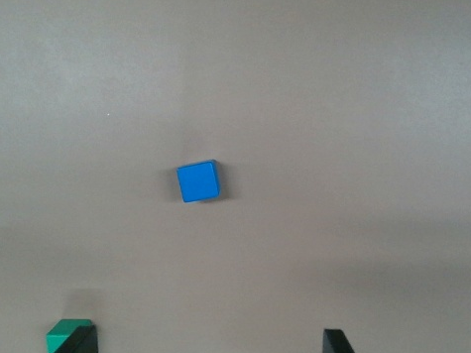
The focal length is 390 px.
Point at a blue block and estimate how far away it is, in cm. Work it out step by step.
Location: (198, 177)
Edges: (179, 184), (219, 178)
Size in pixels = sqrt((219 - 179)^2 + (184 - 178)^2) = 40 px
True size: about 5.4 cm
Depth = focal length * true size / size in pixels = 390 * 5.4 / 40 = 52.6 cm
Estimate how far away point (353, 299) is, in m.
0.60
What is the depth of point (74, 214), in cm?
58.6
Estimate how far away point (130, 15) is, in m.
0.53
